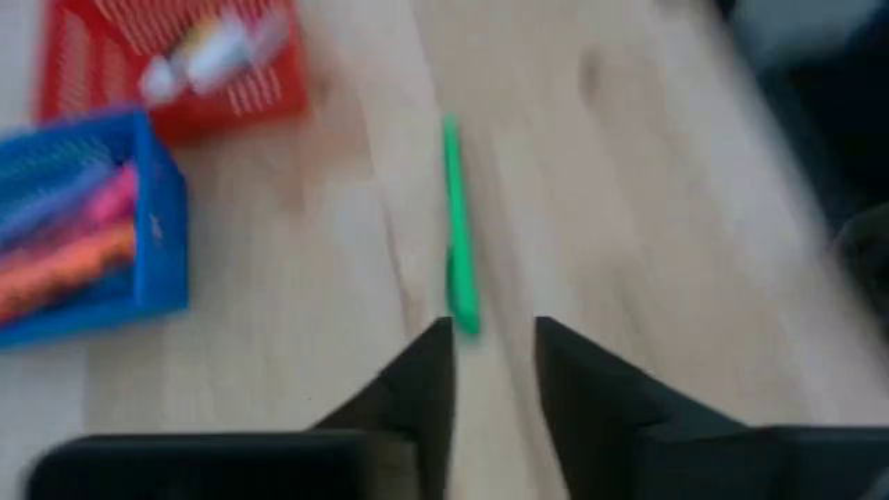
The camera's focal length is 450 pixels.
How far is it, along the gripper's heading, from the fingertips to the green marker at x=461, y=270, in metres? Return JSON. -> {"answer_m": 0.148}
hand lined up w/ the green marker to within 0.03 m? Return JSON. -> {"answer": false}
